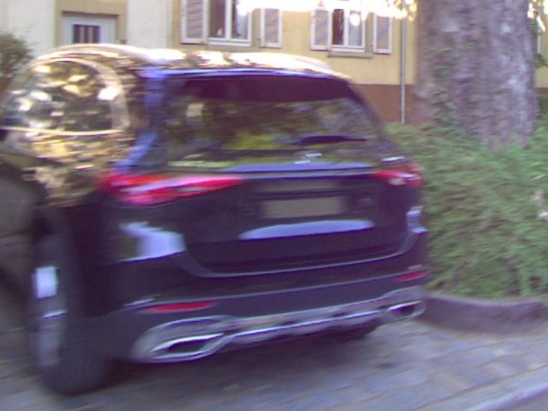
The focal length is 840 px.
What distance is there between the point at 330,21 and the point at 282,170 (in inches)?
688

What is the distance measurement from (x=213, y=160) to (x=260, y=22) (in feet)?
53.5

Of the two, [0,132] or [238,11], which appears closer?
[0,132]

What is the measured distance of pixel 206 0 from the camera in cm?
2278

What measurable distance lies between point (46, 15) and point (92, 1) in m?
0.98

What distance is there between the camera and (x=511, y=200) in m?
5.74

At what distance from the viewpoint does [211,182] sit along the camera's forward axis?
12.3 ft

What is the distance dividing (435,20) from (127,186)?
394 cm

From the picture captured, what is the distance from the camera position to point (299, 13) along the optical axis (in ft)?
66.6

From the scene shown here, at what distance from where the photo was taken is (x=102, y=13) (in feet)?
58.4

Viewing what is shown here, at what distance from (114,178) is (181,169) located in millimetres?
306

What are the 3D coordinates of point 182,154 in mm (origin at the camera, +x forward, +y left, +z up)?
(3773, 392, 217)

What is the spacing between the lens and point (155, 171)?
12.3ft

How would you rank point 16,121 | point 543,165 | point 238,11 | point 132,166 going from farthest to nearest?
point 238,11 > point 543,165 > point 16,121 > point 132,166

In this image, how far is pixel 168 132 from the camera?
3801mm

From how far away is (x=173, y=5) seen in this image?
18.5 meters

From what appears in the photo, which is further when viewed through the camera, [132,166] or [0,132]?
[0,132]

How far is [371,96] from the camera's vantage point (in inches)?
175

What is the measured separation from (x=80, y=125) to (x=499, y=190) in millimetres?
2948

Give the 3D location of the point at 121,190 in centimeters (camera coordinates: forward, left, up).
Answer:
(379, 65, 7)

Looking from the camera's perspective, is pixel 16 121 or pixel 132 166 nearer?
pixel 132 166

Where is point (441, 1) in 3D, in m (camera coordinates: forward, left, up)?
(6.72, -1.38, 1.61)

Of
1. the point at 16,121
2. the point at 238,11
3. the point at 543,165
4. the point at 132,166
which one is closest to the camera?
the point at 132,166
